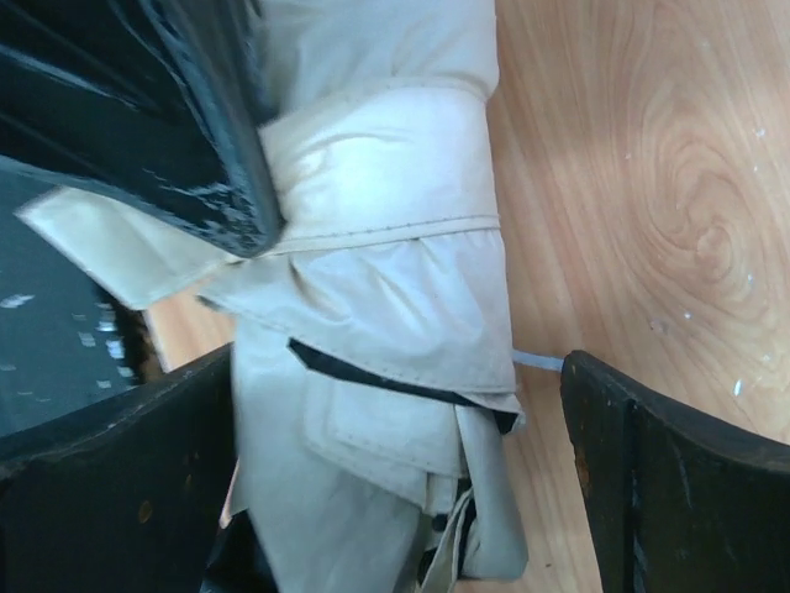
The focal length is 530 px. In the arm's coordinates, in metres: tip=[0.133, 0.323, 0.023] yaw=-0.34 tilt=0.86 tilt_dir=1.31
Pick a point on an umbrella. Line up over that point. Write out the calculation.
Umbrella: at (379, 410)
Going straight down, the gripper lands at: (405, 357)
Offset right in the image ≈ 0.002 m
Offset up in the image ≈ -0.003 m
Image right, in the arm's axes = (cos(yaw), sin(yaw)) = (cos(-0.34), sin(-0.34)) = (0.943, -0.333)
Image up, in the arm's axes = (-sin(yaw), cos(yaw)) = (0.333, 0.943)
Move = offset right * image right + offset up * image up = 0.002 * (0.943, -0.333) + (-0.003) * (0.333, 0.943) = (0.001, -0.003) m
New position = tip + move = (0.133, 0.323) + (0.001, -0.003) = (0.134, 0.320) m
Length of the move = sqrt(0.001^2 + (-0.003)^2) = 0.003 m
Lined up to begin with (within 0.02 m)? 0.003 < 0.02, so yes
